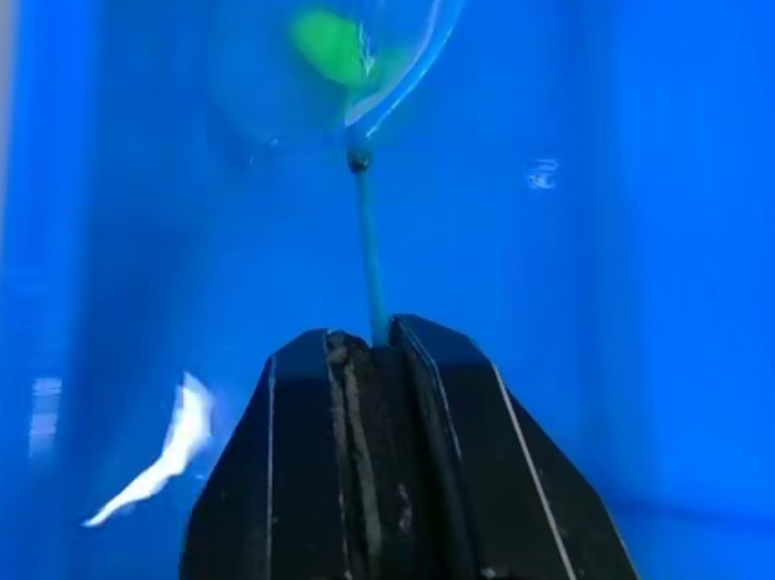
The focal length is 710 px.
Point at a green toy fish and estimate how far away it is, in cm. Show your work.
Location: (327, 44)
Edge pixels: (297, 13), (373, 79)
Span in the image = sqrt((373 - 297)**2 + (79 - 13)**2) = 101 px
True span ~ 2.3 cm
Depth = focal length * true span / span in the image = 710 * 2.3 / 101 = 16.2 cm
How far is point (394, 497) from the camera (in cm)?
6.2
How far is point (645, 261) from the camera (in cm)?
19.3
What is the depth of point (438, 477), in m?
0.06
